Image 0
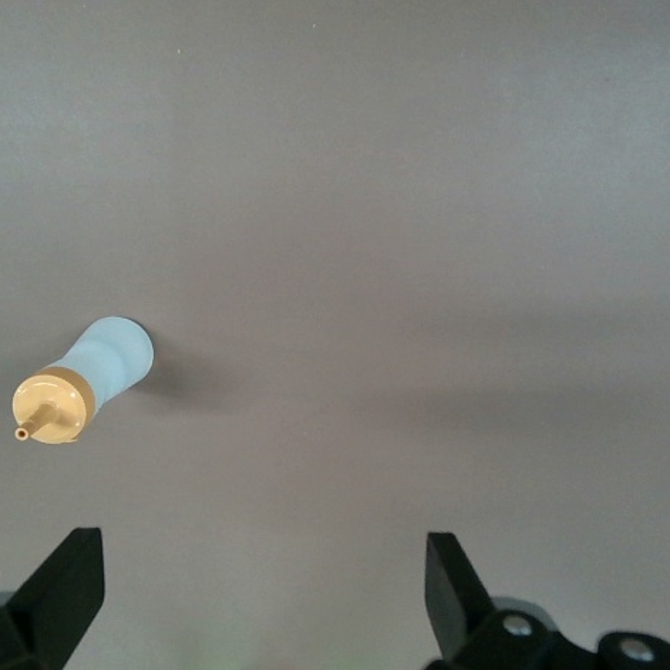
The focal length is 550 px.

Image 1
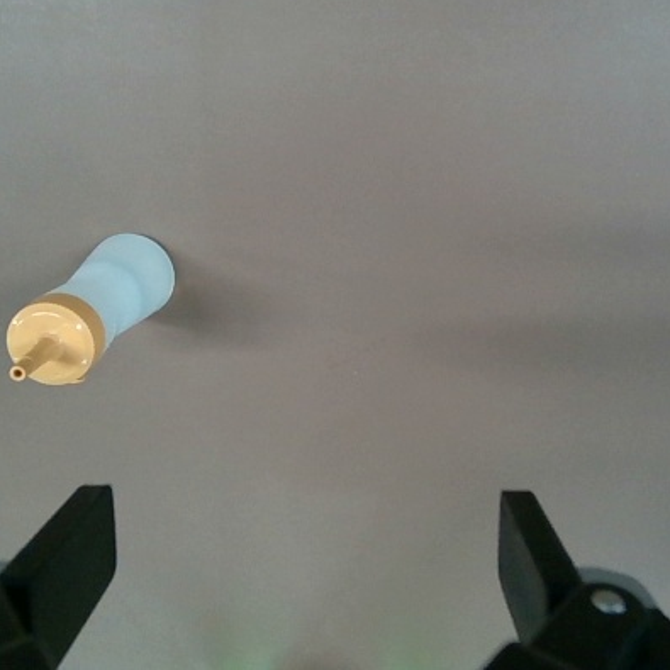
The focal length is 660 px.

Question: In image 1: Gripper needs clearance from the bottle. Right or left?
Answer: Right.

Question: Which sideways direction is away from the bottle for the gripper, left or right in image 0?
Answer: Right.

